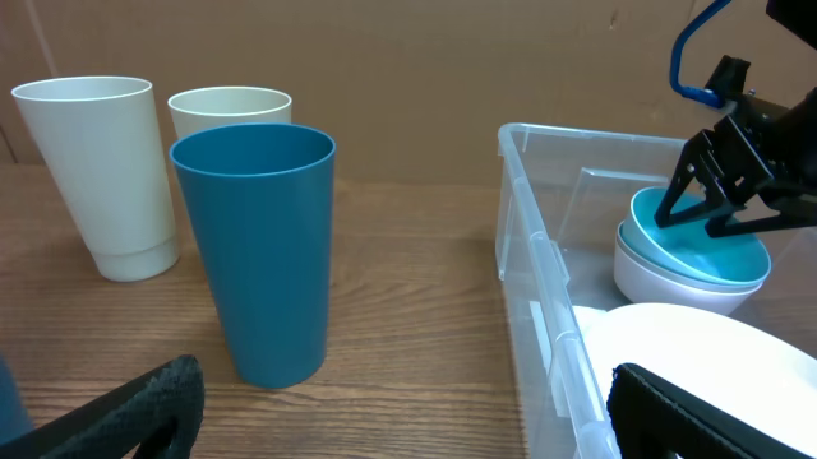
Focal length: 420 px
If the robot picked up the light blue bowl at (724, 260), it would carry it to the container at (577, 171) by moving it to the left in the frame.
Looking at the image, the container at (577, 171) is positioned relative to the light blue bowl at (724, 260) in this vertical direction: up.
